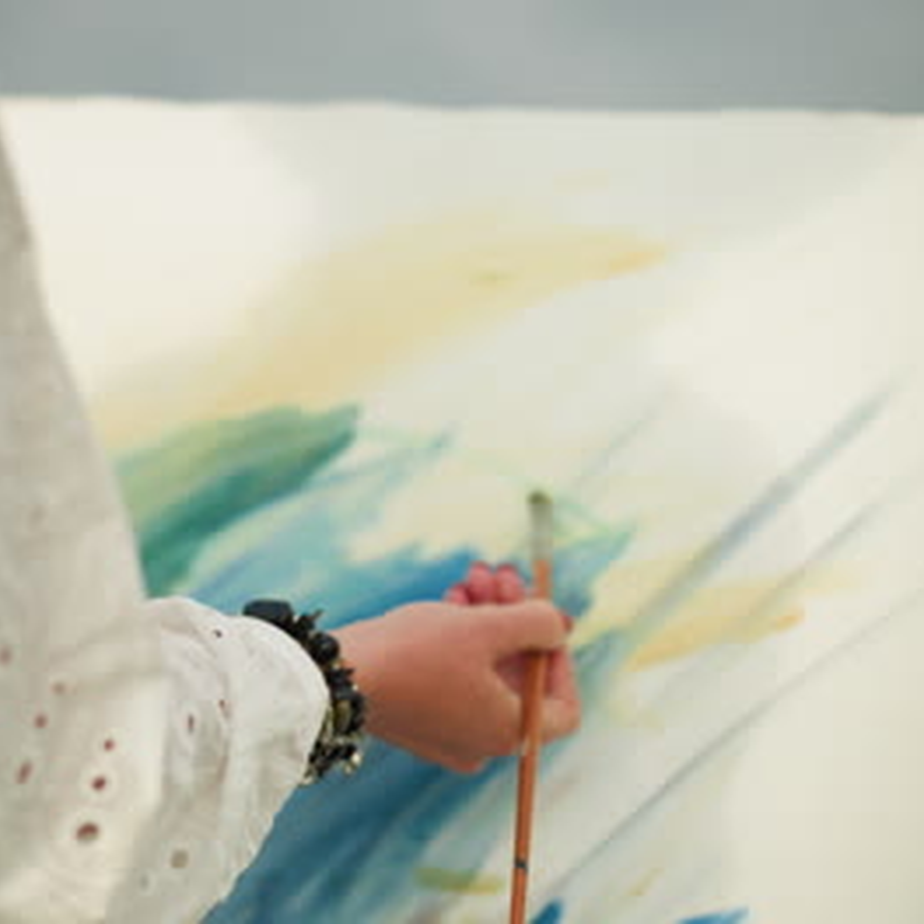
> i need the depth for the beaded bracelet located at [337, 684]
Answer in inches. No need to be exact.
About 31 in from the camera.
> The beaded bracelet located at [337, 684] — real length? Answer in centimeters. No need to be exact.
I'd say 6 cm.
